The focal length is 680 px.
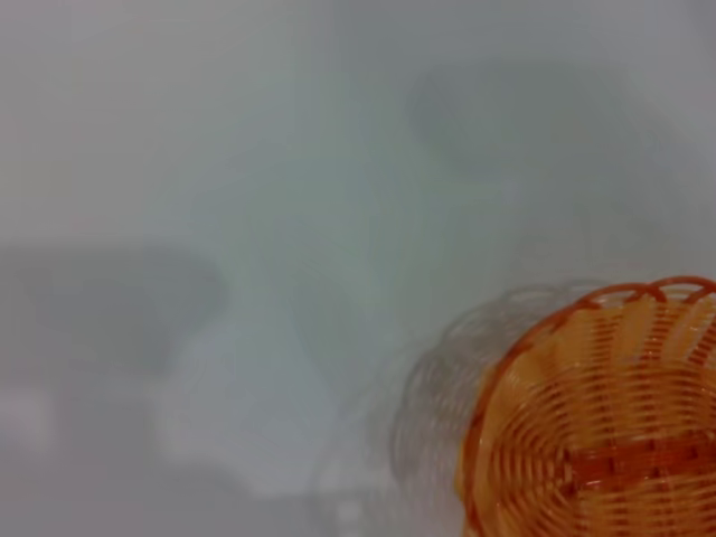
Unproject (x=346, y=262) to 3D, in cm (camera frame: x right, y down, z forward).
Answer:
(-0.2, -0.4, 29.6)

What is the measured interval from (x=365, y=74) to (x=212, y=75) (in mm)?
73

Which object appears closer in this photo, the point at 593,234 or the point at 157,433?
the point at 157,433

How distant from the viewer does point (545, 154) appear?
34.1 cm

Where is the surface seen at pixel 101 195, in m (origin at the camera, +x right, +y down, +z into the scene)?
(-0.099, -0.031, 0.274)

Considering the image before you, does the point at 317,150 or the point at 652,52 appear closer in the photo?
the point at 317,150

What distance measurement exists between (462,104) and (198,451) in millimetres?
204

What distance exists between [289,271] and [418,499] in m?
0.107

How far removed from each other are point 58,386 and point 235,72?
0.153m

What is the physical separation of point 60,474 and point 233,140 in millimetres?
149

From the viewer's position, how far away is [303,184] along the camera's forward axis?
301mm

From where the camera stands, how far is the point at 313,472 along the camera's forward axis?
0.268 metres

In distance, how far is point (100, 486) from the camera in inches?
9.66

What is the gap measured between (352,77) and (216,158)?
0.260ft

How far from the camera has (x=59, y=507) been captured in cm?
24.0

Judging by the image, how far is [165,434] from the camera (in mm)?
256

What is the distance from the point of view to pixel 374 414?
28.0cm

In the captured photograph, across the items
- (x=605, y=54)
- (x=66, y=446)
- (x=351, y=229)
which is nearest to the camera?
(x=66, y=446)

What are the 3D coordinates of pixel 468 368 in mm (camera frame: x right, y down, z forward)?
(51, 42, 297)

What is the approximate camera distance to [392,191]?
1.023 ft

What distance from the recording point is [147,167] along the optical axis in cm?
28.3

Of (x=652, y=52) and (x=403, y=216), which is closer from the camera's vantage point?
(x=403, y=216)

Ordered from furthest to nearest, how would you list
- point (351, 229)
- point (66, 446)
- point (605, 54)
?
1. point (605, 54)
2. point (351, 229)
3. point (66, 446)
